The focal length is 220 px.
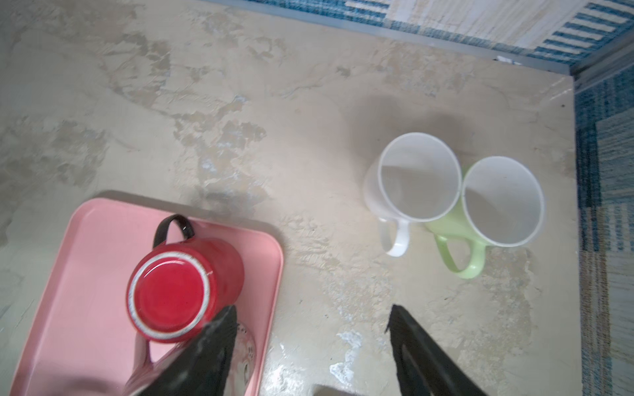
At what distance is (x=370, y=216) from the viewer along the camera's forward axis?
308 millimetres

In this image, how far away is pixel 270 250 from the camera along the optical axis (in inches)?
11.43

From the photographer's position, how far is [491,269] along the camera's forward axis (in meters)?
0.306

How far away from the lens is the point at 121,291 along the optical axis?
27.5 cm

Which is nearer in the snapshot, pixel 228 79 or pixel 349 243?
pixel 349 243

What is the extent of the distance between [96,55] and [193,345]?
444 mm

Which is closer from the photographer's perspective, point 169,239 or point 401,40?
point 169,239

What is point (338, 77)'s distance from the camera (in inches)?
13.34

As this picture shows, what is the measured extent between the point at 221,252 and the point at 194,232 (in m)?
0.072

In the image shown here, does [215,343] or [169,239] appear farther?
[169,239]

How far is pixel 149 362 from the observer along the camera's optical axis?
18.5 centimetres

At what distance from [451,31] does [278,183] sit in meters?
0.374

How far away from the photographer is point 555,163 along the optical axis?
33.7 cm

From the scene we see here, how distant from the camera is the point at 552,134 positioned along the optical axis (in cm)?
34.4

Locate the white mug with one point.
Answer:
(417,178)

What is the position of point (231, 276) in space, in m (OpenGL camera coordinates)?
(-0.090, -0.084, -0.246)

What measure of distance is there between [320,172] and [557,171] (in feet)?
1.175

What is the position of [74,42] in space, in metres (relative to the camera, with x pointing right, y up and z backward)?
(-0.349, 0.209, -0.326)
